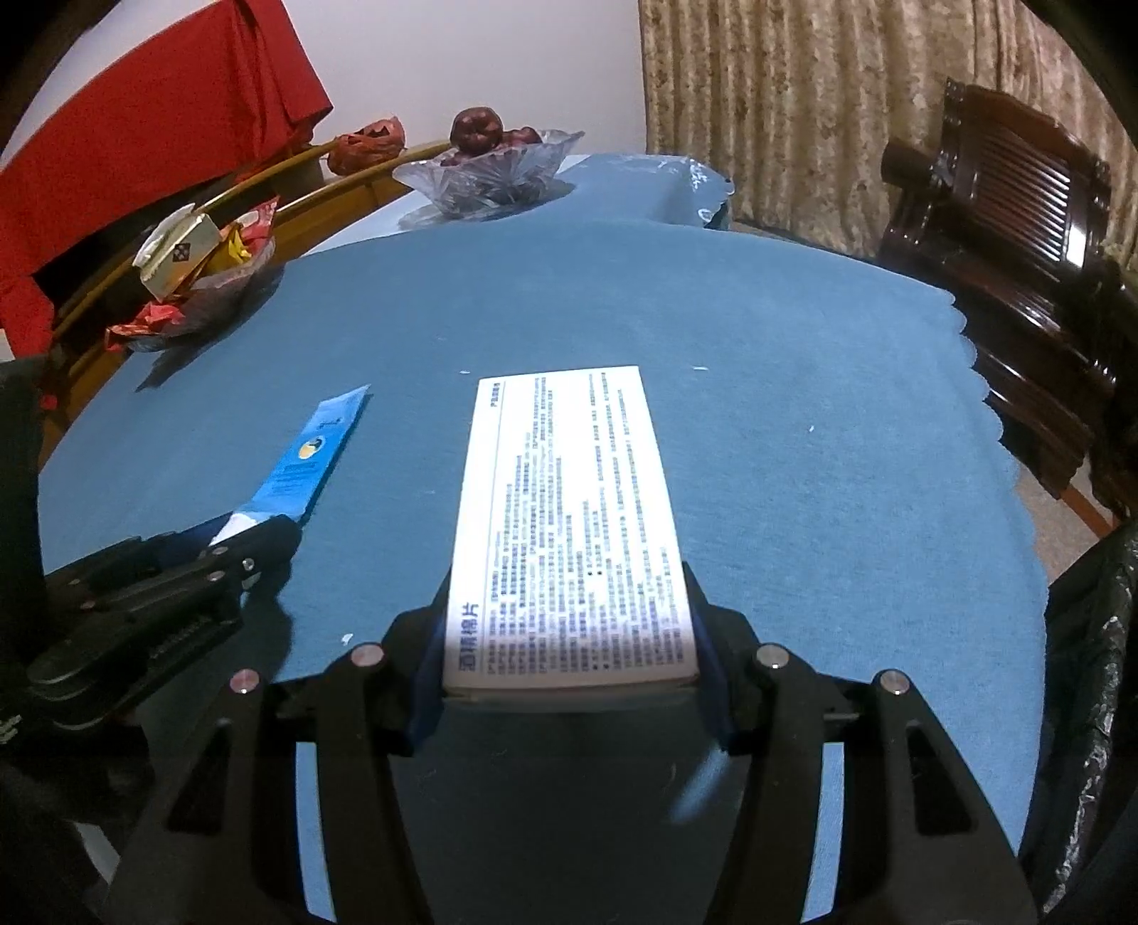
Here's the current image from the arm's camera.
**Question:** Planning a pinch grasp on the white box: how wide is it? Tell me briefly.
**Answer:** A gripper closing on the white box needs an opening of about 5.5 centimetres.

**Question:** From the camera, how far is the white box? Tell me briefly.
**Answer:** In this image, the depth of the white box is roughly 10.9 centimetres.

